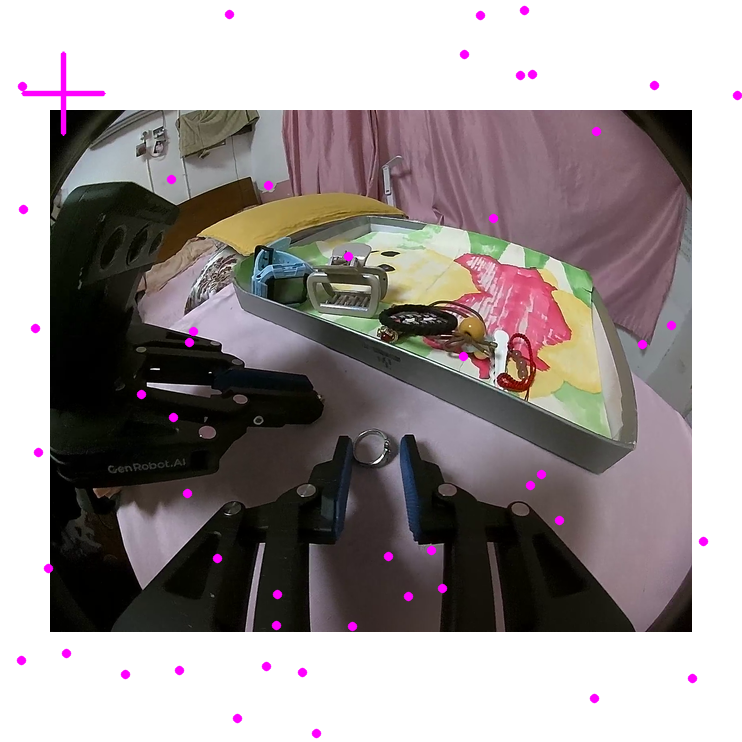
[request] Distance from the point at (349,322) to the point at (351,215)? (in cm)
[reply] 60.7 centimetres
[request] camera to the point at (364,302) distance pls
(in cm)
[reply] 19.7 centimetres
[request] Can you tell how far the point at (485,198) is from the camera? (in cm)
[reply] 84.6 centimetres
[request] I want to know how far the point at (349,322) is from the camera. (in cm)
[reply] 19.3 centimetres
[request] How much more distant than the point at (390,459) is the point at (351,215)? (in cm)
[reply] 48.4 centimetres
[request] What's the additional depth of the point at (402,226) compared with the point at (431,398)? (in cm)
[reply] 16.7 centimetres
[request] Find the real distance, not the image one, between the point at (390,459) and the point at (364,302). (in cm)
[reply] 12.9 centimetres
